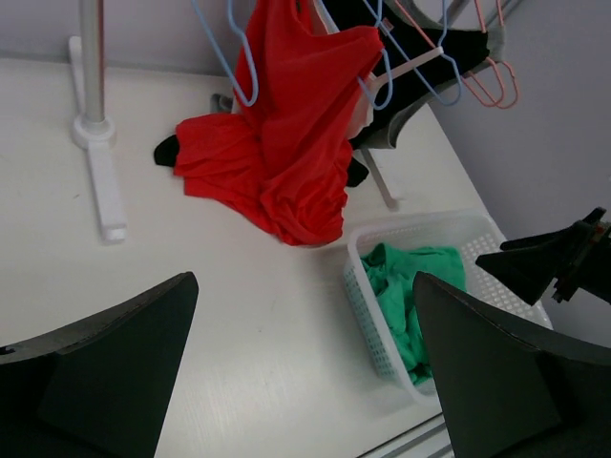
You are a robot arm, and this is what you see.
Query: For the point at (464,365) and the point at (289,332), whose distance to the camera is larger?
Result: The more distant is the point at (289,332).
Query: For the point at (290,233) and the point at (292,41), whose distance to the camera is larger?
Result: The more distant is the point at (290,233).
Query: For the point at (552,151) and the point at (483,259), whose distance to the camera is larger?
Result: The more distant is the point at (552,151).
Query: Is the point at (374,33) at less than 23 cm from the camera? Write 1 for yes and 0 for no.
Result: 0
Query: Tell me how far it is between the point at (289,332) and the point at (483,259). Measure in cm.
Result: I get 28.8 cm.
